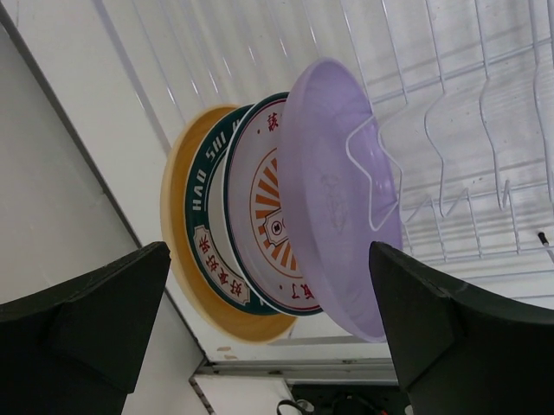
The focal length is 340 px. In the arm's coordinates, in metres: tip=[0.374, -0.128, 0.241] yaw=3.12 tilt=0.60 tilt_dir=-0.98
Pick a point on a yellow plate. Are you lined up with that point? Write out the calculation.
Yellow plate: at (239, 324)
Going straight down, the gripper lands at: (285, 226)
Error right in the picture ≈ -0.045 m
Error up in the picture ≈ -0.100 m
Picture right, in the arm's axes = (cos(yaw), sin(yaw)) = (cos(3.12), sin(3.12)) = (-1.000, 0.022)
Picture up, in the arm's axes = (-sin(yaw), cos(yaw)) = (-0.022, -1.000)
Move = error right * picture right + error up * picture up = -0.045 * (-1.000, 0.022) + (-0.100) * (-0.022, -1.000) = (0.047, 0.099) m
Target = tip + move = (0.374, -0.128) + (0.047, 0.099) = (0.421, -0.029) m
Distance to move = sqrt(0.047^2 + 0.099^2) = 0.110 m
Lined up (within 0.02 m)? 0.110 >= 0.02, so no
